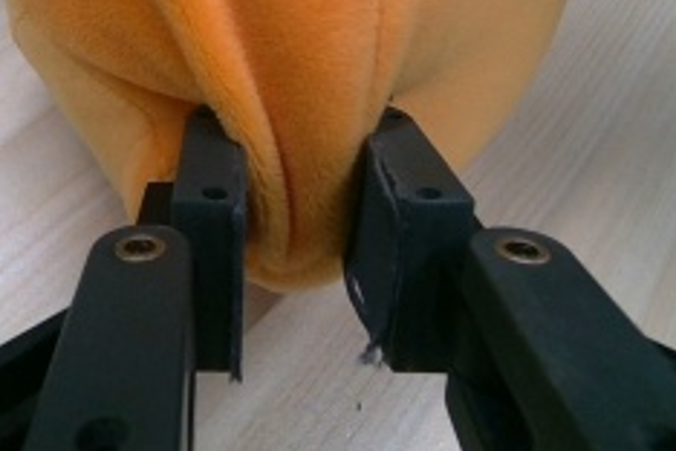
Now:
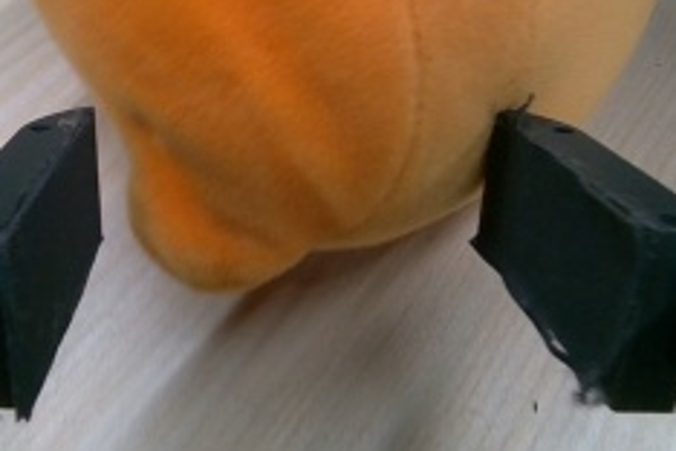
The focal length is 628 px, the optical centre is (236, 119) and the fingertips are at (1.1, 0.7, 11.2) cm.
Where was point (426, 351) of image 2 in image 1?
[278, 351]
